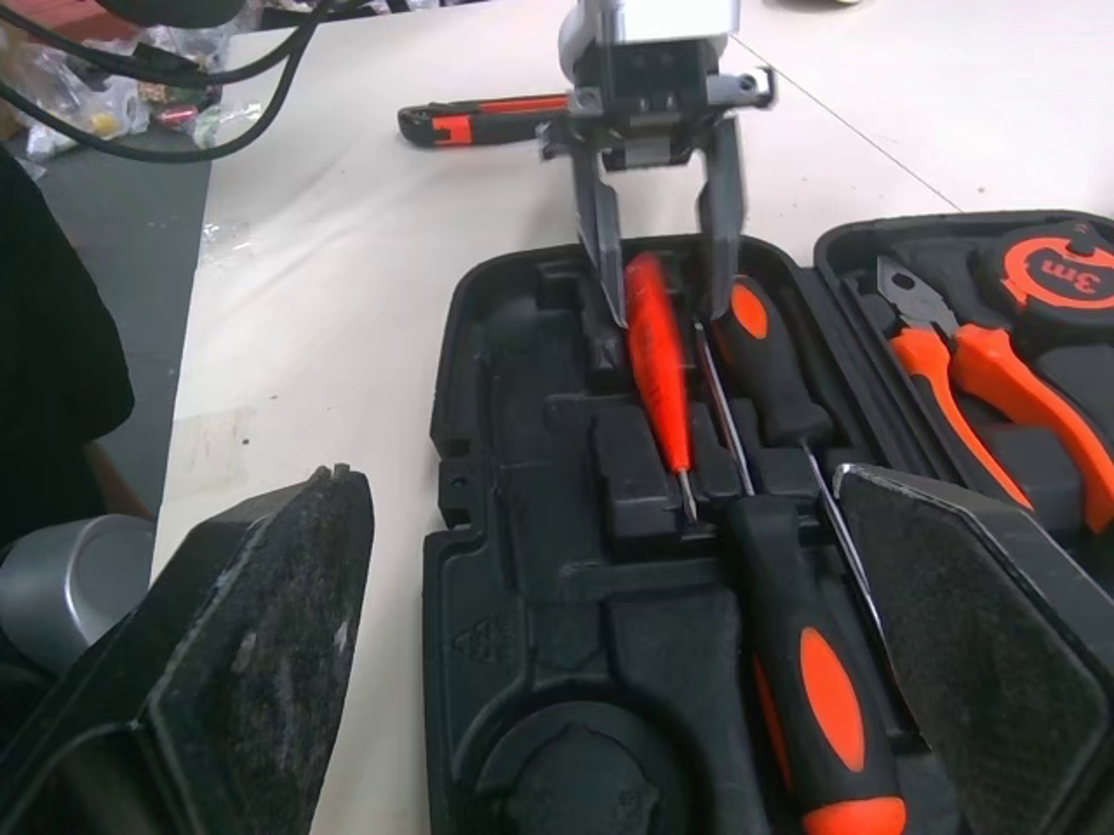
distance camera to the small orange screwdriver at (651,322): 26 centimetres
the orange screwdriver handle at (923,352) depth value: 24 centimetres
point-to-point distance the orange screwdriver handle at (923,352)–the small orange screwdriver at (651,322): 10 centimetres
